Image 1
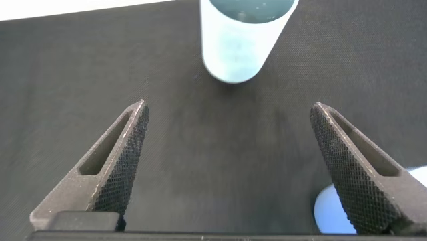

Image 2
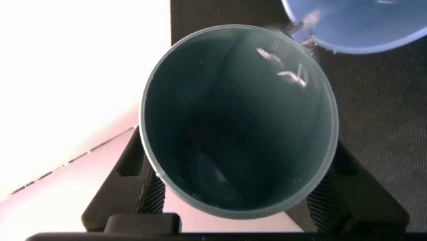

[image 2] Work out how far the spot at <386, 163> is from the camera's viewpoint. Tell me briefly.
About 21.8 centimetres.
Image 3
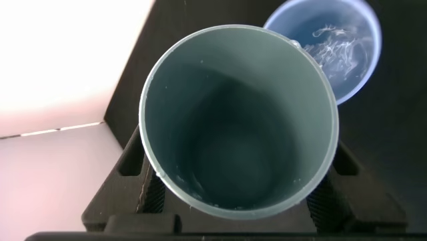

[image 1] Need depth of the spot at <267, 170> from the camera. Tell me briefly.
21.4 centimetres from the camera.
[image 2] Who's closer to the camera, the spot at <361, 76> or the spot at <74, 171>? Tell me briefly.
The spot at <361, 76> is the nearer one.
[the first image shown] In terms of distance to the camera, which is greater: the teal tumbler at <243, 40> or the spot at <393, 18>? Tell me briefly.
That would be the spot at <393, 18>.
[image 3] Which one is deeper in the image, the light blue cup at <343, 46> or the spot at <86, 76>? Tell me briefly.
The spot at <86, 76> is more distant.
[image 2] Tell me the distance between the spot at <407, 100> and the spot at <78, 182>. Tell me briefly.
Approximately 59.5 centimetres.
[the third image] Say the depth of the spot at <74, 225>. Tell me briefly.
Depth: 35.3 centimetres.
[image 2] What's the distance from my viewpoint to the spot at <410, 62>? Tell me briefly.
About 16.6 centimetres from the camera.
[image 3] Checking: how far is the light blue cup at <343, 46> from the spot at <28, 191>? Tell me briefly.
Best guess: 49.2 centimetres.
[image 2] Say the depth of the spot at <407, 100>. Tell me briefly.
Around 18.0 centimetres.
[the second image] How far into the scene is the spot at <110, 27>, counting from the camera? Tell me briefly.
I'd say 35.5 centimetres.
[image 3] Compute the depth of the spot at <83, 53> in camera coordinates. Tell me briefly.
It's about 37.4 centimetres away.
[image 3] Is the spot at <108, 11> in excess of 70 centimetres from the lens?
No.
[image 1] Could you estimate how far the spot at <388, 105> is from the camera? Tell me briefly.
Depth: 23.7 centimetres.
